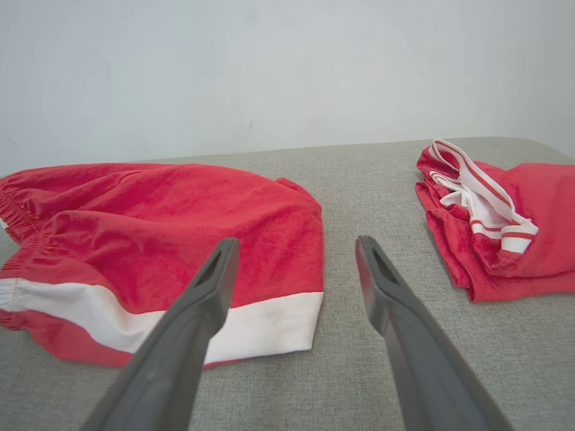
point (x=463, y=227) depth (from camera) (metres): 0.225
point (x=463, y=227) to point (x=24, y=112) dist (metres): 0.863
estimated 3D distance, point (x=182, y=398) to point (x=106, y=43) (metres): 0.698
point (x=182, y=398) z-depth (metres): 0.065
